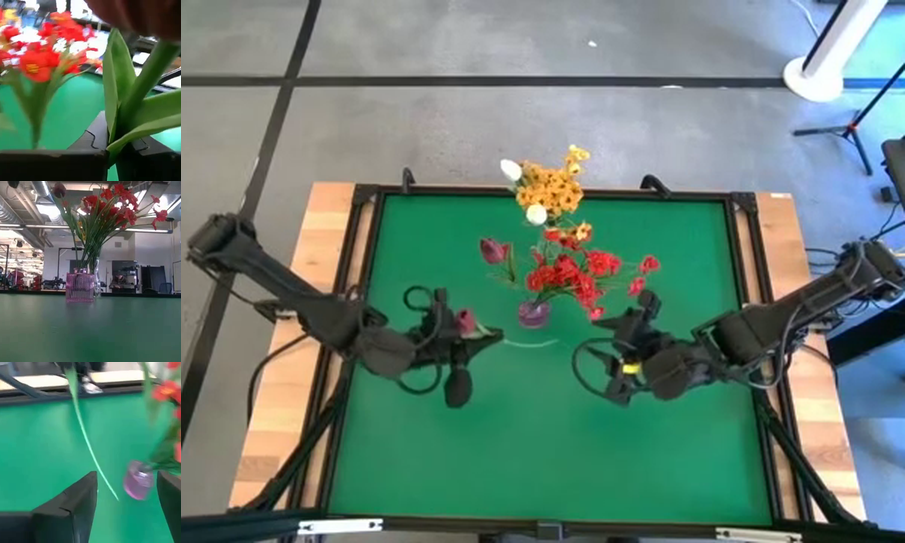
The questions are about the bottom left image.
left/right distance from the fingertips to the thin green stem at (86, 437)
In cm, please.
left by 8.5 centimetres
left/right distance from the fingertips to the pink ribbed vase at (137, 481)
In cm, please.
right by 4.2 centimetres
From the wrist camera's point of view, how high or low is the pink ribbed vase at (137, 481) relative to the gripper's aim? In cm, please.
down by 11.7 centimetres
